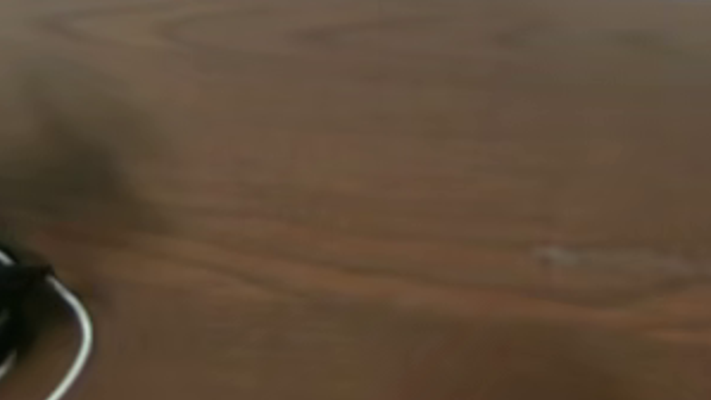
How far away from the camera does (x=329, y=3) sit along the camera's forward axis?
1.821ft

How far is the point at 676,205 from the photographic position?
37.8 cm

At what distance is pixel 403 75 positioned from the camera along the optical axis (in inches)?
18.74

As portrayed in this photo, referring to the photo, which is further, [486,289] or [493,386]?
[486,289]

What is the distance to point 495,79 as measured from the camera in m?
0.47

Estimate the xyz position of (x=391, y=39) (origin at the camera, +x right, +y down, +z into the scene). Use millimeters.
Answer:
(24, -109, 512)

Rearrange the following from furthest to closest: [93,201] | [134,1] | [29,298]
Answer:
[134,1] → [93,201] → [29,298]

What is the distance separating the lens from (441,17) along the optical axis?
1.758ft

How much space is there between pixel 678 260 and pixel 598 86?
5.88 inches

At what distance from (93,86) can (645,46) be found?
35.7 centimetres

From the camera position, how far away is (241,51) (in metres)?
0.50

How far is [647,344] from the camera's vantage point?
31.3cm

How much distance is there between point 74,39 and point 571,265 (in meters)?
0.36

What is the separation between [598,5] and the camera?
21.57 inches

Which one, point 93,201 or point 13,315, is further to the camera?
point 93,201

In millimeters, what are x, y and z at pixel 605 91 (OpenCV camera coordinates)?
(150, -66, 459)

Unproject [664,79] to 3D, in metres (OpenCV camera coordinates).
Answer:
(0.191, -0.075, 0.470)

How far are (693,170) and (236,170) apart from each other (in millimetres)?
237

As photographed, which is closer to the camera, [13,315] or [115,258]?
[13,315]

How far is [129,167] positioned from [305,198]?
99mm

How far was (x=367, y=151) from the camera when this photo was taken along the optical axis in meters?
0.42

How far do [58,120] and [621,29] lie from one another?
371 millimetres

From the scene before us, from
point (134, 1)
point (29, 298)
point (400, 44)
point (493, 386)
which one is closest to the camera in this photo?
point (493, 386)
